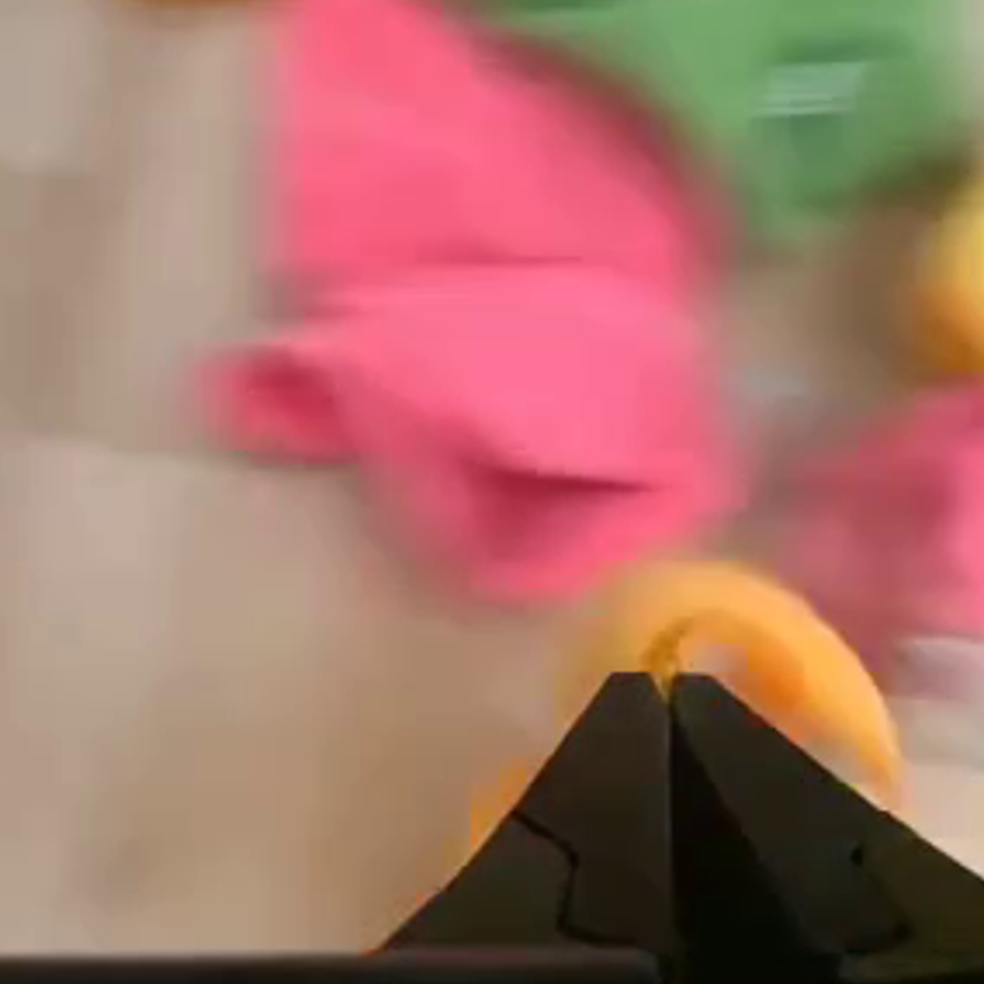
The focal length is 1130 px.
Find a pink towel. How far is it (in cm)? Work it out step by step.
Location: (493, 365)
Edges: (274, 178), (728, 457)
Size in the image = √((728 − 274)² + (457 − 178)²) = 533 px
Physical size ≈ 16.0 cm
Distance = focal length × physical size / size in the image = 1130 × 16.0 / 533 = 33.9 cm
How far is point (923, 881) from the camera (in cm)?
6.6
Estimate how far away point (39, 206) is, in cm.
32.4
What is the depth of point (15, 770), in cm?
30.2
